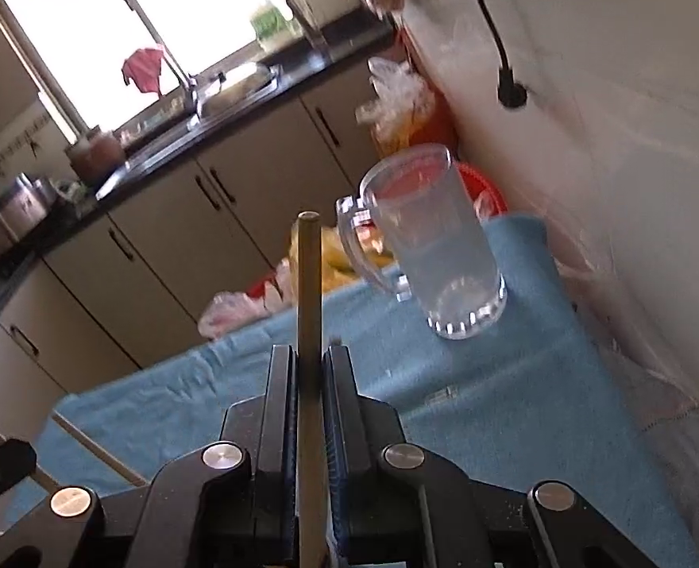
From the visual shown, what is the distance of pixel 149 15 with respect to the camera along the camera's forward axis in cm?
163.4

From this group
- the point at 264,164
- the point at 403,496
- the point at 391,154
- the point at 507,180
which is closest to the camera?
the point at 403,496

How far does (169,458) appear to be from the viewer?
468 millimetres

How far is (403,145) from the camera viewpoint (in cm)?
116.9

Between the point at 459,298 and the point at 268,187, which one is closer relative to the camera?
the point at 459,298

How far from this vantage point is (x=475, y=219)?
15.14 inches

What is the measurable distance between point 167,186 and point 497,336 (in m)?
1.271

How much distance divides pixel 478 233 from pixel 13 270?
161.6 cm

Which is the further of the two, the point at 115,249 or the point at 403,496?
the point at 115,249

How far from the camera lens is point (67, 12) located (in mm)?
1579

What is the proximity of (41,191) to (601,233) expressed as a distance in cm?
185.6

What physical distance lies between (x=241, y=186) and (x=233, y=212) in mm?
92

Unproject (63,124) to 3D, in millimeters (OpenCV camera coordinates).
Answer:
(-1242, -680, 1784)

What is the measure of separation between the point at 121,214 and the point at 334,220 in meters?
0.696

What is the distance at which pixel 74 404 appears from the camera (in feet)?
2.100

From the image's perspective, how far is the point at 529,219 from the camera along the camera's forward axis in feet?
1.819

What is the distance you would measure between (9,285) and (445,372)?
150.1 centimetres

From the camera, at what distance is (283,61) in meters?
1.617

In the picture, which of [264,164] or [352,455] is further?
[264,164]

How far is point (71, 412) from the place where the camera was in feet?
2.058

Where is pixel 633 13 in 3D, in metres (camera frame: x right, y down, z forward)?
(0.193, -0.169, 0.244)

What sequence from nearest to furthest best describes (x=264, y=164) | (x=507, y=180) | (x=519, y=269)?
1. (x=519, y=269)
2. (x=507, y=180)
3. (x=264, y=164)

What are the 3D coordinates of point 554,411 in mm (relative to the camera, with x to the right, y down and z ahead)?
(150, 94, 326)
